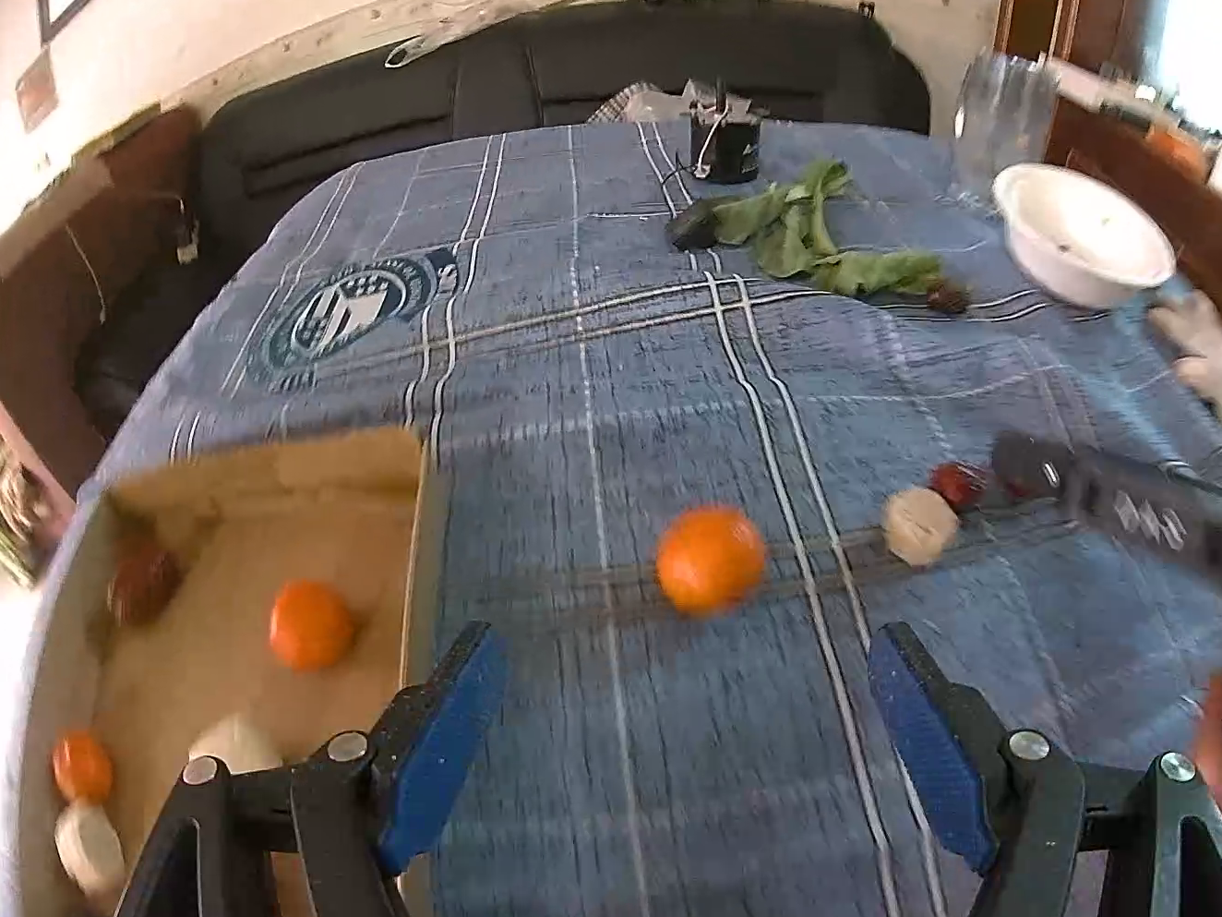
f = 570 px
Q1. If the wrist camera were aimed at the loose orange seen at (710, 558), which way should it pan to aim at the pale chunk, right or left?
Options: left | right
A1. right

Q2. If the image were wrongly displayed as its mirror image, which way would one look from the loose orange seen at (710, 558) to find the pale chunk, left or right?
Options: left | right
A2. left

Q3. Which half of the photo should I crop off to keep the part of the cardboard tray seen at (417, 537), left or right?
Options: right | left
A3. right

